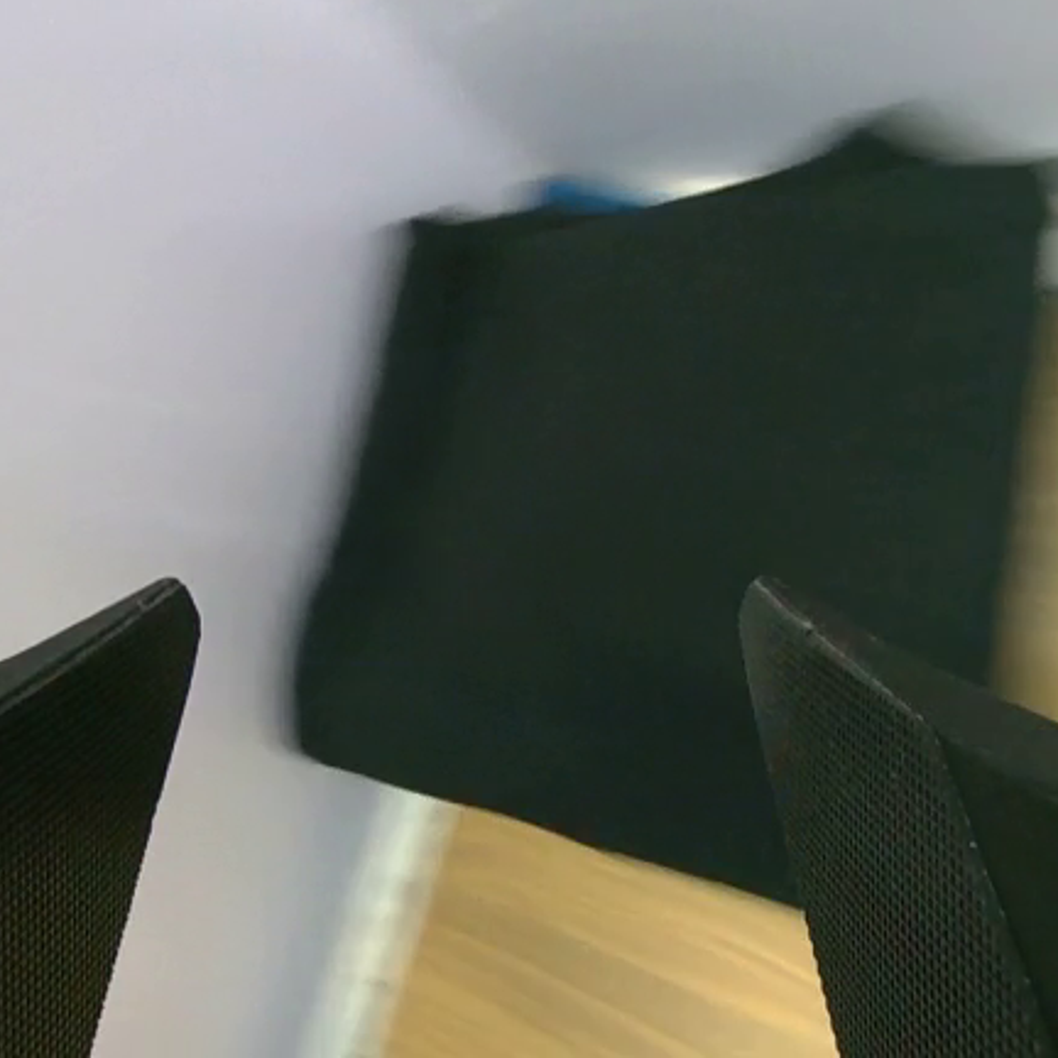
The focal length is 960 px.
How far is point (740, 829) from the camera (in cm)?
27.1
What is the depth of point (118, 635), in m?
0.121
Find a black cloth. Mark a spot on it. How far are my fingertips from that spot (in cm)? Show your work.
Where the fingertips would meet: pixel (462, 603), depth ≈ 14.9 cm
Black cloth: pixel (647, 410), depth ≈ 31.3 cm
Forward = object depth - fingertip depth = 31.3 - 14.9 = 16.4 cm
Right of the fingertips ≈ 5.3 cm
Down from the fingertips ≈ -4.2 cm
Total distance = √(forward² + right² + down²) = √(16.4² + 5.3² + (-4.2)²) = 17.7 cm
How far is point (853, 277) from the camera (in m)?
0.289
